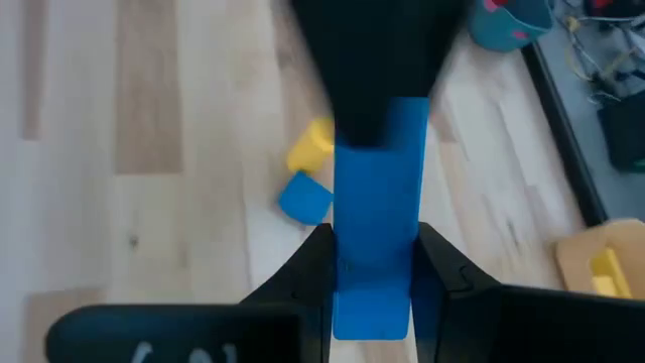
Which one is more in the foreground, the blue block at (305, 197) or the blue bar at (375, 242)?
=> blue bar
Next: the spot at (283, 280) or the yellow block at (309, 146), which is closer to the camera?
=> spot at (283, 280)
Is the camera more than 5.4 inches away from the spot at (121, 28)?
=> yes
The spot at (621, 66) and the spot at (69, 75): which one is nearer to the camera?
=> spot at (69, 75)
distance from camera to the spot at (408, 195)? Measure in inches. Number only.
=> 3.4
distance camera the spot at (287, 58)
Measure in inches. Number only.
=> 12.7
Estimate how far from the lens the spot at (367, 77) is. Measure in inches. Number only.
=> 2.6
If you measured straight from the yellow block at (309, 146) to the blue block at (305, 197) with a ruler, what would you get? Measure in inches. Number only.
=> 1.6
